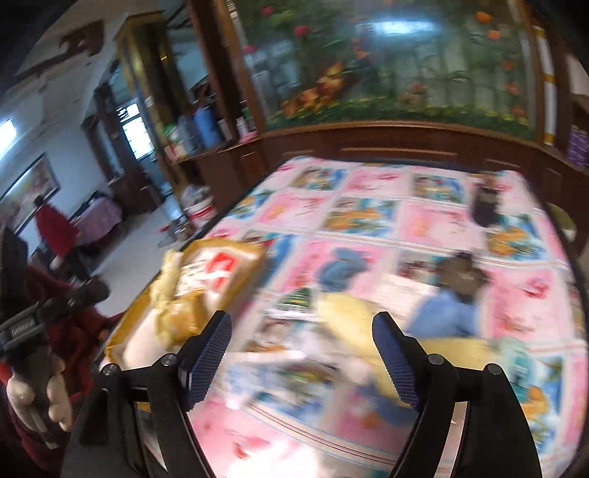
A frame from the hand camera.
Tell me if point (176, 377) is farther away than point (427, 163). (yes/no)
No

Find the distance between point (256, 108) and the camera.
It's about 1.295 m away.

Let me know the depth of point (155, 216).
Maybe 2.929 m.

